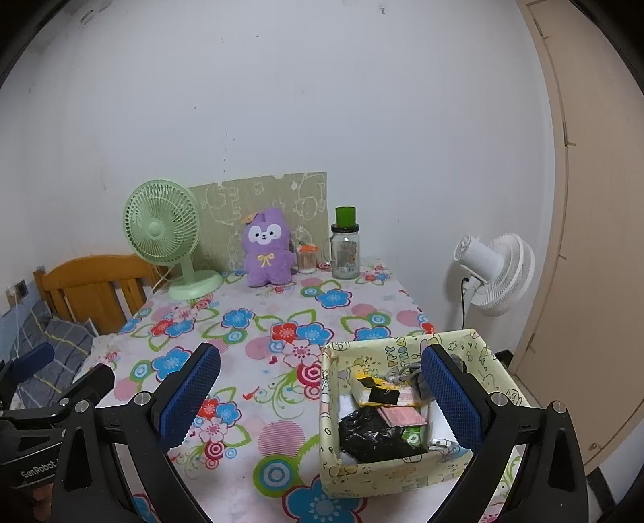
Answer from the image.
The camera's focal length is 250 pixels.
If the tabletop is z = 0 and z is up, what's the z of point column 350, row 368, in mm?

64 mm.

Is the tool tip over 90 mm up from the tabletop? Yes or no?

Yes.

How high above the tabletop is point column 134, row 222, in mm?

233 mm.

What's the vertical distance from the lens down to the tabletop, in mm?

279 mm.

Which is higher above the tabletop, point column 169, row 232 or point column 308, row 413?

Point column 169, row 232.

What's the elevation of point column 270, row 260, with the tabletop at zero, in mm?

68 mm.

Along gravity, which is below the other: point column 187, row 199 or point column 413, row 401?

Point column 413, row 401.

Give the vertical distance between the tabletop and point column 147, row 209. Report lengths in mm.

256 mm.

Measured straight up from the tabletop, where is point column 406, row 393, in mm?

65 mm.

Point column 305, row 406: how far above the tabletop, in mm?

0 mm.

